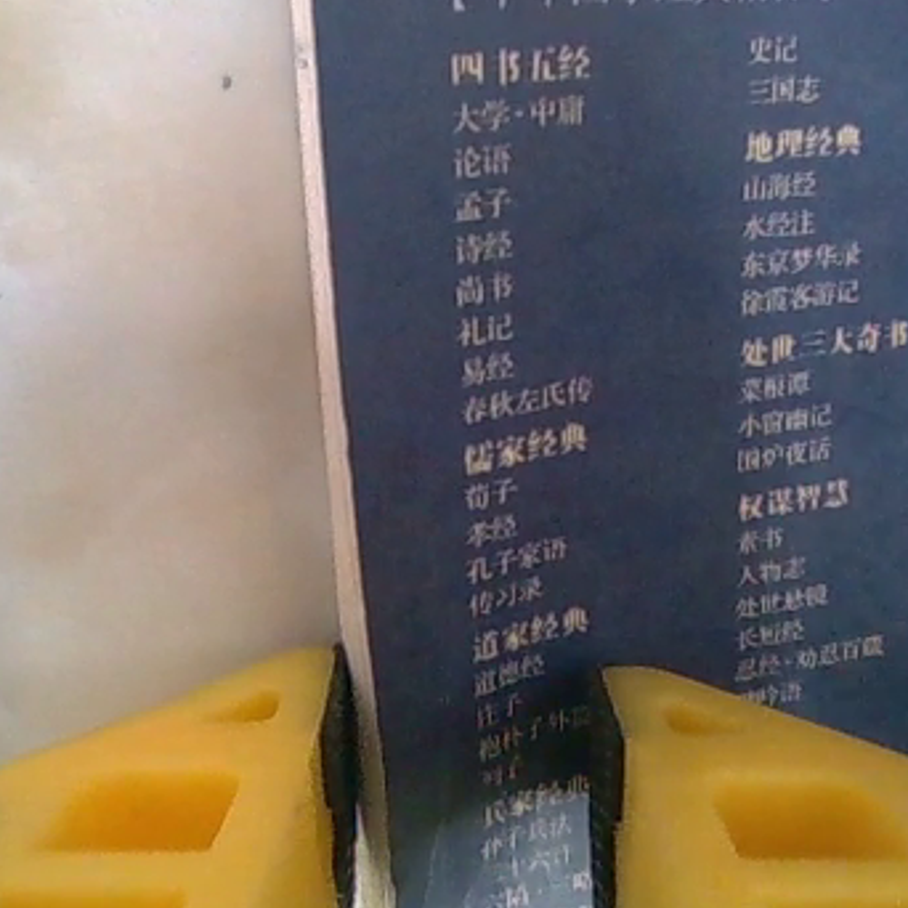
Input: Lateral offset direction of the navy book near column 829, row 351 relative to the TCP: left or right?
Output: The answer is right.
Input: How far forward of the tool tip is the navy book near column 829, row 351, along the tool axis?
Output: It's 1.5 centimetres.
